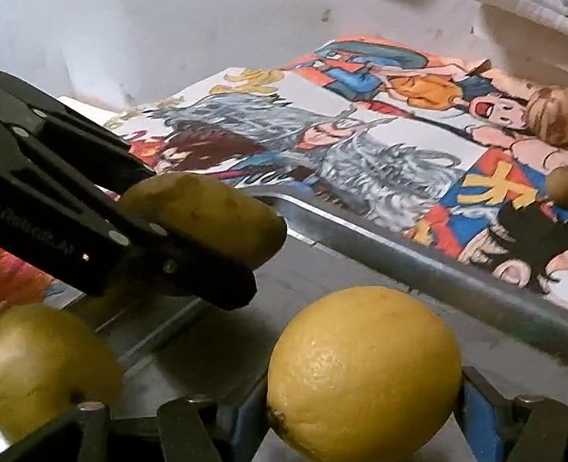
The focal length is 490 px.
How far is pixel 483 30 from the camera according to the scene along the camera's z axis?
1.346 ft

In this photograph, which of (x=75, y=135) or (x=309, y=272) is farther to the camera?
(x=309, y=272)

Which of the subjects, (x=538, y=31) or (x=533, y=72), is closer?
(x=538, y=31)

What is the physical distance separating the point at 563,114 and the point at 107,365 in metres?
0.346

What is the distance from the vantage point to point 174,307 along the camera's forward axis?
22.7 centimetres

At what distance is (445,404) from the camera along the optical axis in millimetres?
114

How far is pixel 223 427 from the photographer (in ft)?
0.326

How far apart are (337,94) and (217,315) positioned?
0.259 meters

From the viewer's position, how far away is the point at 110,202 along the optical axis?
0.516ft

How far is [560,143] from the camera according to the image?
0.339 meters

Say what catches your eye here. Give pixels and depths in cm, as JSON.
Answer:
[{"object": "yellow lemon", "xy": [365, 376], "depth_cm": 11.2}, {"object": "pear", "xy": [204, 215], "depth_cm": 18.7}]

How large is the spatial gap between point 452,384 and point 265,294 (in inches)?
5.02

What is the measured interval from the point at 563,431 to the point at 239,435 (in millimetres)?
67

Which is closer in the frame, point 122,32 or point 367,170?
point 367,170

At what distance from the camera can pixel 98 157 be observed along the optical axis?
22.3 cm

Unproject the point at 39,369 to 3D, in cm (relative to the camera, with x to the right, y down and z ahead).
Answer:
(-8.0, 4.2, 13.9)

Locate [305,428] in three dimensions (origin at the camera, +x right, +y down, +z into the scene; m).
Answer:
(0.004, 0.048, 0.113)

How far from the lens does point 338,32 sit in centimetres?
56.2
